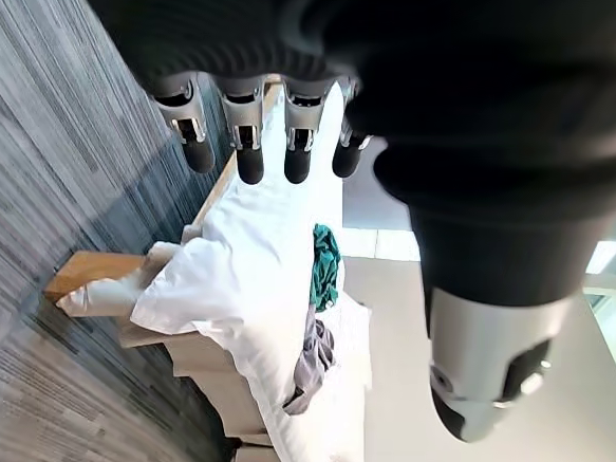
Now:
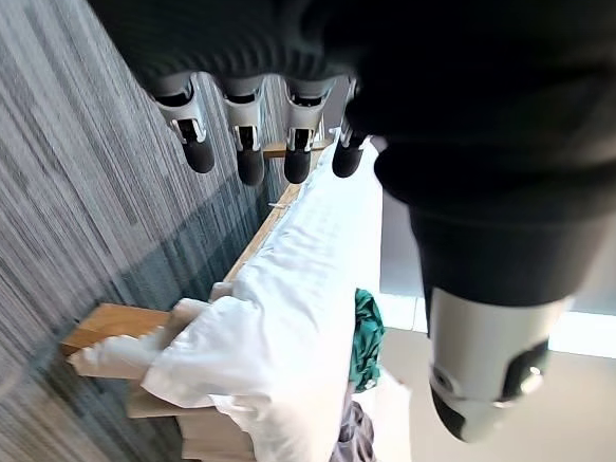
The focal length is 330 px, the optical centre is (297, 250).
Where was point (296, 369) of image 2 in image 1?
[264, 296]
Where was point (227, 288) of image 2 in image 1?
[197, 230]
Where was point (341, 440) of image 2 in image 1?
[305, 349]
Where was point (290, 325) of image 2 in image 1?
[256, 260]
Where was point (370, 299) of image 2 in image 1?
[328, 233]
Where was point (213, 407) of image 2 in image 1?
[196, 331]
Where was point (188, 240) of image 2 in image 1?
[152, 184]
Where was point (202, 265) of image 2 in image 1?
[169, 209]
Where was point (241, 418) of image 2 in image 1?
[220, 338]
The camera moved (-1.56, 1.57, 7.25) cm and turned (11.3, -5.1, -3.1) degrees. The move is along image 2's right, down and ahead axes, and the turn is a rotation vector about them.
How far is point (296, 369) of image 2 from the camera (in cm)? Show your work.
In image 1: (264, 296)
Lens distortion: small
With the camera's turn undone = (264, 296) rotated by (-11.3, 5.1, 3.1) degrees = (288, 364)
Shift in x = 288 - 296 = -8 px, too small to triangulate
Depth by eye ~ 57.8 cm
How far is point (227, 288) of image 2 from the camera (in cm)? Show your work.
In image 1: (197, 230)
Lens distortion: small
With the camera's turn undone = (197, 230) rotated by (-11.3, 5.1, 3.1) degrees = (227, 291)
Shift in y = 291 - 288 = 3 px, too small to triangulate
Depth by eye ~ 75.1 cm
